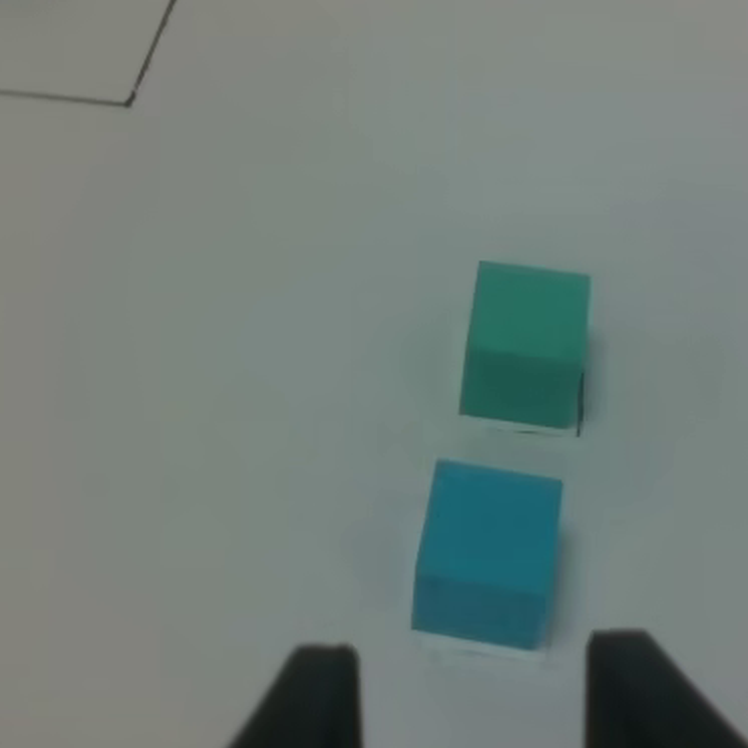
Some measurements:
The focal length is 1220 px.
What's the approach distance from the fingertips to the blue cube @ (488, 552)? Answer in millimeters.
217 mm
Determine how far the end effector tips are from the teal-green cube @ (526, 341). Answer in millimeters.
299 mm
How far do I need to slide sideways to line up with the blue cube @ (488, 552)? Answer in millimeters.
24 mm right
